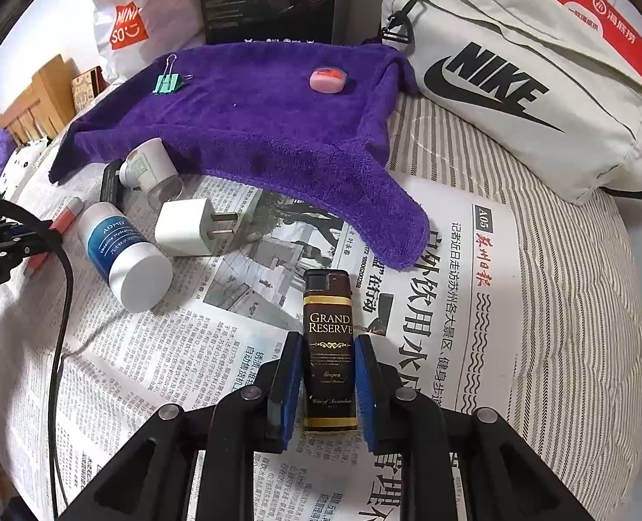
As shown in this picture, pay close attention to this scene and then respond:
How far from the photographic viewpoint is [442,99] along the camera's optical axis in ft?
0.736

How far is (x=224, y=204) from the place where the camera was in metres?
0.164

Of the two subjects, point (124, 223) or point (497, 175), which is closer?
point (124, 223)

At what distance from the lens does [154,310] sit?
12.8cm

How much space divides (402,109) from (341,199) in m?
0.161

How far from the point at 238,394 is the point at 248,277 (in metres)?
0.075

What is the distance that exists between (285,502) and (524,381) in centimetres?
14.2

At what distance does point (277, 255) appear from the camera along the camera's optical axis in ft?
0.483

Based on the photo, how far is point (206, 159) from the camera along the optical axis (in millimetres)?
160

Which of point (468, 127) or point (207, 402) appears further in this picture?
point (468, 127)

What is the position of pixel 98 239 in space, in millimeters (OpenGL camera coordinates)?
(-122, 13, -111)

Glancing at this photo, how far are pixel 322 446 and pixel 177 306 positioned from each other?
0.102m

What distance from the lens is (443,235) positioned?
0.151 metres

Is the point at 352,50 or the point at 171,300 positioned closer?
the point at 171,300

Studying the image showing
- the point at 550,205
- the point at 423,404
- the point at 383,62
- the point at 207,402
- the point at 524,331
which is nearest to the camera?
the point at 423,404

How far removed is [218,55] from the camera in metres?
0.261

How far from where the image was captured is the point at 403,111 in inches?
9.01

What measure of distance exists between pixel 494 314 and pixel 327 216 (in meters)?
0.113

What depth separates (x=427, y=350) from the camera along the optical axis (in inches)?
4.77

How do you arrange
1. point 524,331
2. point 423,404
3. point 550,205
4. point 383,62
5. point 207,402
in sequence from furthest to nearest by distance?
point 383,62 > point 550,205 > point 524,331 > point 207,402 > point 423,404

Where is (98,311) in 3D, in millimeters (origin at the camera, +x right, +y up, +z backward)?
(-140, -29, -125)

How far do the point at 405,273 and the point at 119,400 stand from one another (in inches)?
6.72

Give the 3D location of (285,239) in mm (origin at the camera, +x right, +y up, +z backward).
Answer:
(-20, 12, -152)
